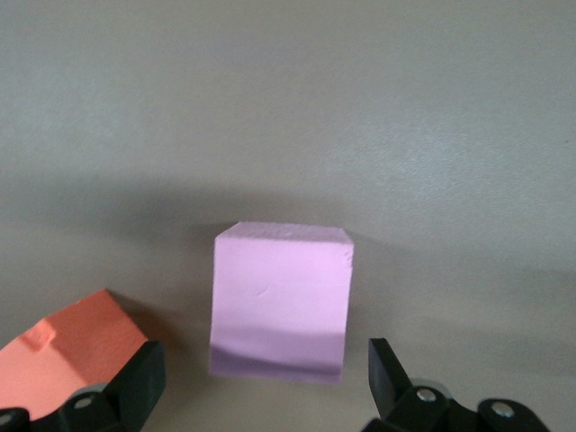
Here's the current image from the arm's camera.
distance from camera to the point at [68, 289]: 21.7 cm
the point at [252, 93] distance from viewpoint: 20.2 cm
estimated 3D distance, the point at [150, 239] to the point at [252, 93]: 10.7 cm
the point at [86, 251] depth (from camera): 21.4 cm
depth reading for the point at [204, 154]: 20.6 cm
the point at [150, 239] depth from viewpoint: 21.2 cm
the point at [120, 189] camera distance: 21.0 cm
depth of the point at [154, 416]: 22.2 cm
